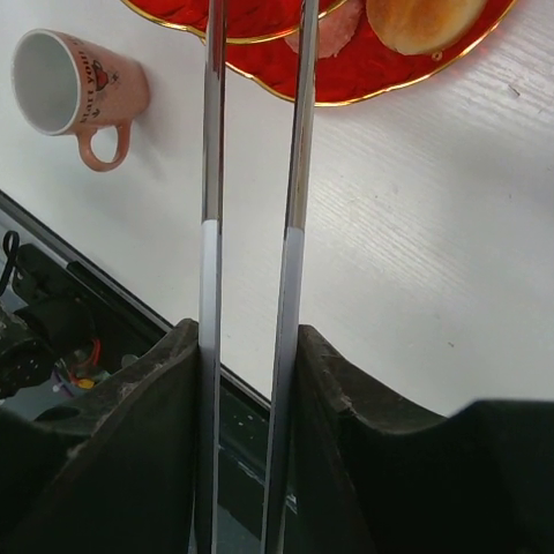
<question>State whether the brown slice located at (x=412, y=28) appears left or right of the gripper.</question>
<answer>In the photo, the brown slice located at (x=412, y=28) is found to the right of the gripper.</answer>
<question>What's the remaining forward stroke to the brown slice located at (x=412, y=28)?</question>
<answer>Only counting the approach direction, the brown slice located at (x=412, y=28) is forward of the fingertip plane by 0.173 m.</answer>
